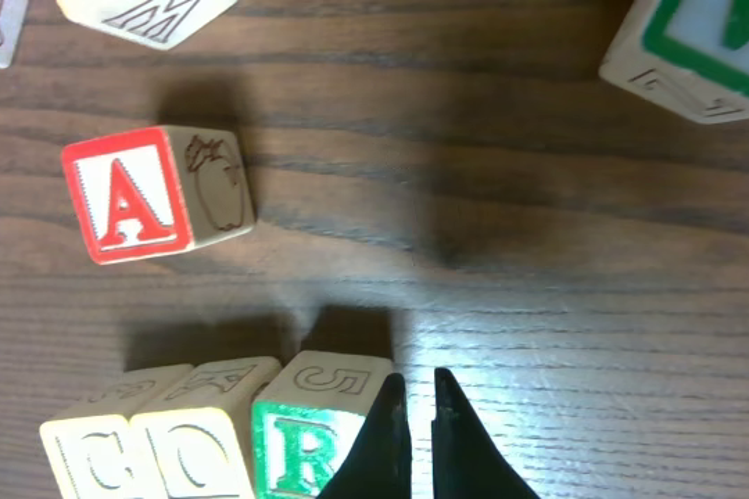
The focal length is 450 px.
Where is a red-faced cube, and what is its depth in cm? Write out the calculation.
Pixel: (157, 185)
Endpoints: (146, 129), (172, 253)
Span in the image = √((172 - 146)² + (253 - 129)²) = 127 px
Real span ≈ 2.9 cm
Depth = focal length · real span / span in the image = 450 · 2.9 / 127 = 10.3 cm
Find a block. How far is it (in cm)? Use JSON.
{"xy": [724, 60], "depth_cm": 7.8}
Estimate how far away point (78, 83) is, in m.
0.14
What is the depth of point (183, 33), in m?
0.12
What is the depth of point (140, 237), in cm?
10.6
